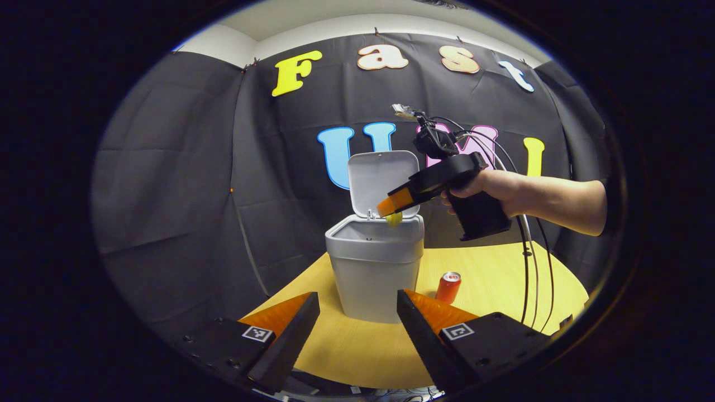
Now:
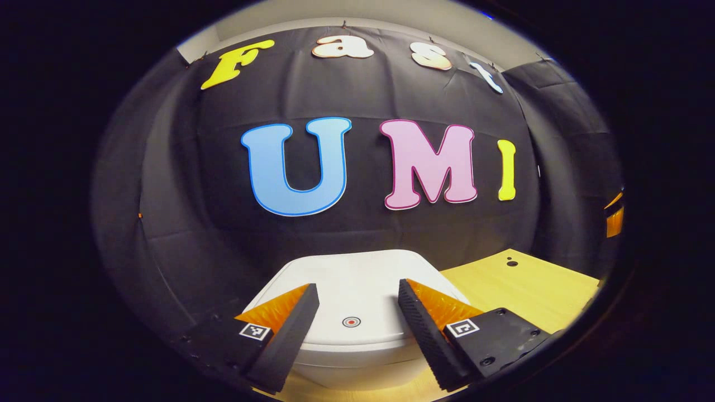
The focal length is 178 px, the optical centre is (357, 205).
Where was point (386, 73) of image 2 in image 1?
[420, 81]
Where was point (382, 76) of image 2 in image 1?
[417, 84]
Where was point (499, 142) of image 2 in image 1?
[526, 140]
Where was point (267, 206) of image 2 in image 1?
[340, 185]
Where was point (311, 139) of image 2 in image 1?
[367, 138]
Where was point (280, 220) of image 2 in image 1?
[347, 194]
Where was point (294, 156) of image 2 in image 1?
[356, 150]
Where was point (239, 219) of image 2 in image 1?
[316, 192]
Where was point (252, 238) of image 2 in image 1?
[324, 206]
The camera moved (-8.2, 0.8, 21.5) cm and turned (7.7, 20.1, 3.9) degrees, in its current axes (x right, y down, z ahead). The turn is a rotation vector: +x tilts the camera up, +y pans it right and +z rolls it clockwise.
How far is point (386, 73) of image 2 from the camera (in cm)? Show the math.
Same point in image 1: (420, 81)
Lens distortion: too large to triangulate
Depth by eye ≈ 44.8 cm
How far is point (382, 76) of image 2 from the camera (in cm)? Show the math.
Same point in image 1: (417, 84)
Lens distortion: too large to triangulate
Depth by eye ≈ 44.9 cm
